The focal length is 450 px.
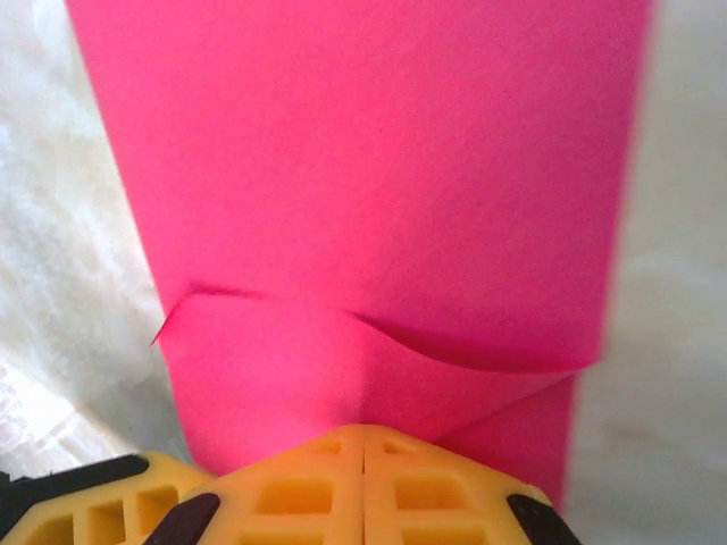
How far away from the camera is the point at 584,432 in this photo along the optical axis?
0.065m

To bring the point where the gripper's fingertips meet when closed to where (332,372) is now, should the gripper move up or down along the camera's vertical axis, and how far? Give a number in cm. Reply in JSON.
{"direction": "up", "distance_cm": 1.7}

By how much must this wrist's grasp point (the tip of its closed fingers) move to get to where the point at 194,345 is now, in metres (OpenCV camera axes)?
(-0.043, -0.018, 0.017)

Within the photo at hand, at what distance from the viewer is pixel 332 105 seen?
0.209ft

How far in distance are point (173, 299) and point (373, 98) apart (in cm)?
7.4

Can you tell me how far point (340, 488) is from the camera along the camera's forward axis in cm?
6.5

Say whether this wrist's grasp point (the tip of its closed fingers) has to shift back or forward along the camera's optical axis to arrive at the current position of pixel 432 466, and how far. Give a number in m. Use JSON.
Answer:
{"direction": "back", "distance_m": 0.022}

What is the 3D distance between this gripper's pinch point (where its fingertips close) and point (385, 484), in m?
0.028

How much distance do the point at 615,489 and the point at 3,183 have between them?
0.177m

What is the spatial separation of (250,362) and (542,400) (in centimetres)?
6.3

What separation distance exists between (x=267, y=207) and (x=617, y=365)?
5.9 centimetres

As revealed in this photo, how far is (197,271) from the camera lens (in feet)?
0.321

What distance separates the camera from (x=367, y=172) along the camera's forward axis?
65 mm

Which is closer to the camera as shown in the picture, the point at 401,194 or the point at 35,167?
the point at 401,194

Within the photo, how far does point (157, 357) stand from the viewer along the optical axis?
0.427 feet

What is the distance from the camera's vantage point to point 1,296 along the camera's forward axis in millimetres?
186

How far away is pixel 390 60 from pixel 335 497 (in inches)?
2.36

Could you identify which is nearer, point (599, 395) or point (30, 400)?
point (599, 395)

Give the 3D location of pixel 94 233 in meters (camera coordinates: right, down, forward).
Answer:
(-0.073, -0.012, 0.120)

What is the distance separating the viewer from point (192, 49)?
0.244 ft

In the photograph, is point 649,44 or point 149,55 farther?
point 149,55

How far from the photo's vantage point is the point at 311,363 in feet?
0.292

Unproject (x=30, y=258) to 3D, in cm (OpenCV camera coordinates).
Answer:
(-11.5, -0.7, 15.2)

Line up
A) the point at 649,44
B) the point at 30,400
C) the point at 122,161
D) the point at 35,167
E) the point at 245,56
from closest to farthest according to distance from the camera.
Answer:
the point at 649,44, the point at 245,56, the point at 122,161, the point at 35,167, the point at 30,400

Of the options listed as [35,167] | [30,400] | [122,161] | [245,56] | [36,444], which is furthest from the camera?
[36,444]

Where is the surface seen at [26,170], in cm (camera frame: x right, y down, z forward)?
(-9.7, -3.1, 12.7)

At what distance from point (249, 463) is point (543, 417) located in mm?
84
